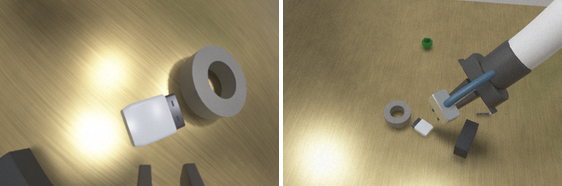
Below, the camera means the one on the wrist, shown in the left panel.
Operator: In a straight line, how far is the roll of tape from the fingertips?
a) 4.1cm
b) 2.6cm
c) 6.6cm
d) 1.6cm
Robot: c
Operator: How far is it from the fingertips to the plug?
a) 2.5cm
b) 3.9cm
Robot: b
